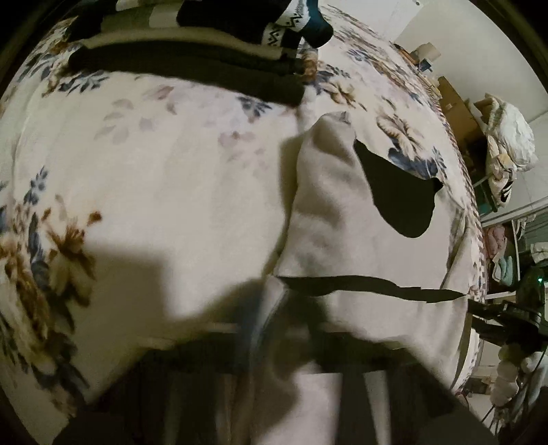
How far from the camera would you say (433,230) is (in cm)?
21.0

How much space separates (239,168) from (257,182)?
16mm

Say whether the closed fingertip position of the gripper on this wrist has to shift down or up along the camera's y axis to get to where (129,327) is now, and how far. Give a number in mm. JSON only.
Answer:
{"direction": "down", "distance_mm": 20}

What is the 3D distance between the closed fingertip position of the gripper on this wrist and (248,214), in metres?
0.049

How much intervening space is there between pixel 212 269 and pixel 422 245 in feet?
0.704

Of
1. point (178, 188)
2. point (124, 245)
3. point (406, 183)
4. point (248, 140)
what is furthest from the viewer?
point (406, 183)

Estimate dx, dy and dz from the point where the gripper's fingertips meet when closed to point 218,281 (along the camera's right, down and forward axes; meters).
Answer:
(-0.033, -0.005, -0.014)

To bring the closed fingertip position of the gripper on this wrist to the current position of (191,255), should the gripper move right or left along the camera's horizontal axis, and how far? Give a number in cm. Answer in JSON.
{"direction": "left", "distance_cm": 4.8}

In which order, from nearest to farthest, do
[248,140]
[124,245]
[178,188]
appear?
1. [124,245]
2. [178,188]
3. [248,140]

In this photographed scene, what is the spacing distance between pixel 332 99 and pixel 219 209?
184mm

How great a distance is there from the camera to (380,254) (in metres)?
0.163

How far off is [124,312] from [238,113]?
0.167 metres

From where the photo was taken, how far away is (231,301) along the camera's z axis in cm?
11.6

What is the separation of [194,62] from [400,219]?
0.834ft

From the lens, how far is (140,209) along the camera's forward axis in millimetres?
110

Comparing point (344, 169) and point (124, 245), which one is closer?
point (124, 245)

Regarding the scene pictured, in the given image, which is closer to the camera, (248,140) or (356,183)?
(356,183)

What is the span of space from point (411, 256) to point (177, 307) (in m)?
0.209

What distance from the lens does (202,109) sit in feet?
0.470

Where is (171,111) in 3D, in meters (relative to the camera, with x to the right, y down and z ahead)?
(-0.083, -0.096, 0.133)

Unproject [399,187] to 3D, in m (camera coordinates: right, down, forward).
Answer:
(0.136, -0.047, 0.197)

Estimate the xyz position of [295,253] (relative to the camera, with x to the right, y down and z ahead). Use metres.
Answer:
(0.012, 0.013, 0.125)

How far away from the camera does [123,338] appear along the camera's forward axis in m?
0.085

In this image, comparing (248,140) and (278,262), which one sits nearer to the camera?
(278,262)

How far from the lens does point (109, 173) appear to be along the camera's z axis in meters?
0.105

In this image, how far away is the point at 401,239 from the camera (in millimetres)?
180

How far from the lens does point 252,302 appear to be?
113 mm
